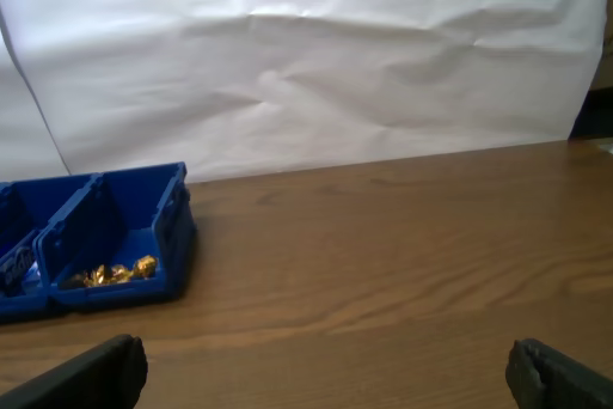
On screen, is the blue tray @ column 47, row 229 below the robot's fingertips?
No

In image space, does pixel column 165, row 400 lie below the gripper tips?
Yes

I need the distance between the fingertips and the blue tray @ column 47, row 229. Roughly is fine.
Approx. 13 inches

